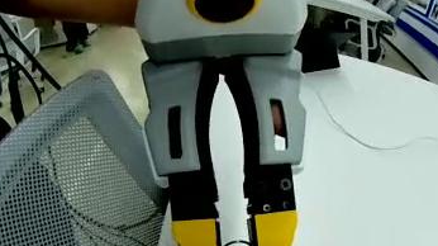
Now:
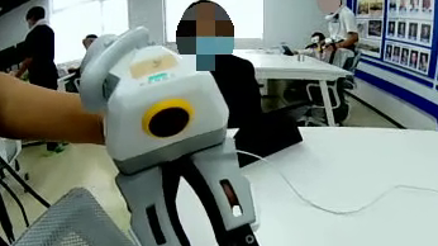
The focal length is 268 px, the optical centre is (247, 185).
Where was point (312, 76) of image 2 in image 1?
[353, 12]
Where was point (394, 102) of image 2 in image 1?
[430, 59]
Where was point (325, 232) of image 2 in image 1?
[354, 162]
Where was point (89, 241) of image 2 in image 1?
[102, 131]
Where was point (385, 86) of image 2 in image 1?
[424, 42]
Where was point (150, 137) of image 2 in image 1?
moved
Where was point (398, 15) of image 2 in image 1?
out of view
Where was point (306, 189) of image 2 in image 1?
[340, 115]
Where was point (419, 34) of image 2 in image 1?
out of view
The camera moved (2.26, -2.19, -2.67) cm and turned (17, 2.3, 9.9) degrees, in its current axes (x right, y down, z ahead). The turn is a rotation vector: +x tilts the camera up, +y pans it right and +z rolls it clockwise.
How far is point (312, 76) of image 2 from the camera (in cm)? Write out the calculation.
In image 1: (353, 12)
Lens distortion: too large to triangulate
Depth by eye: about 203.1 cm
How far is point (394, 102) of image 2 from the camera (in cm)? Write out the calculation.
In image 1: (430, 59)
Lens distortion: too large to triangulate
Depth by eye: about 308.4 cm
